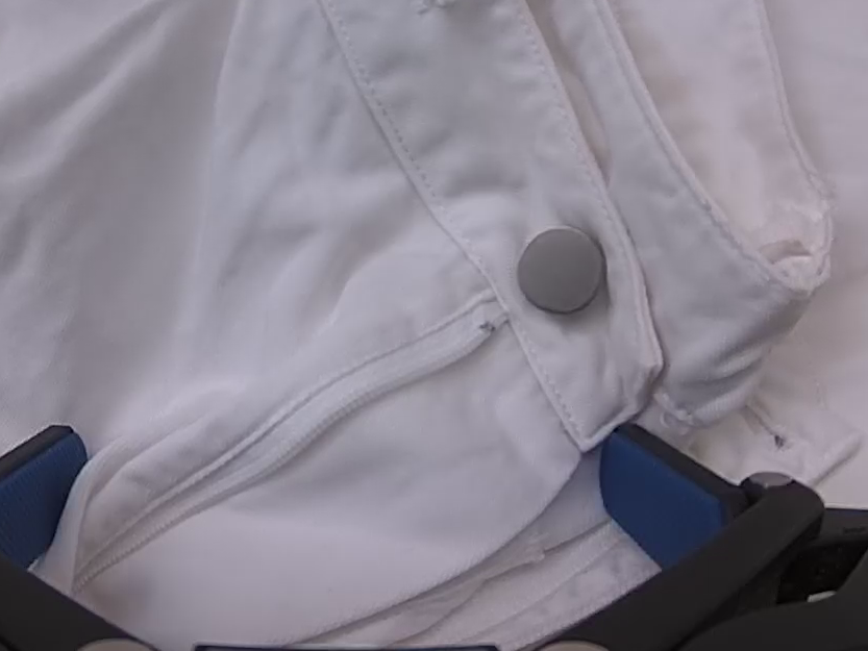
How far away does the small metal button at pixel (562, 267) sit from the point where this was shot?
5.0 inches

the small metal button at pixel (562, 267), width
0.6 inches

